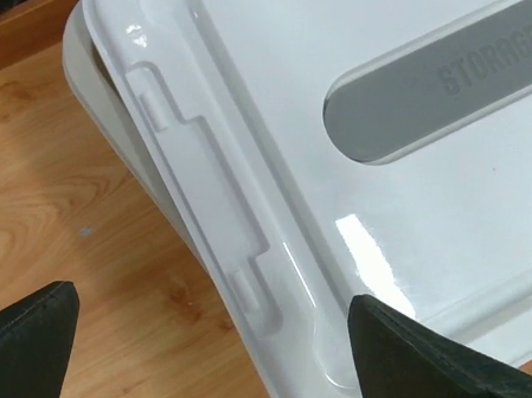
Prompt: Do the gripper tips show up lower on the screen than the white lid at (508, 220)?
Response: Yes

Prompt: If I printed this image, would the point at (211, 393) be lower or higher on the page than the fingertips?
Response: Lower

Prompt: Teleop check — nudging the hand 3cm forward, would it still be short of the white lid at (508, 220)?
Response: Yes

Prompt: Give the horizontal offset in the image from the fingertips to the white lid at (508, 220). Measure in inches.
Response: Right 4.3in

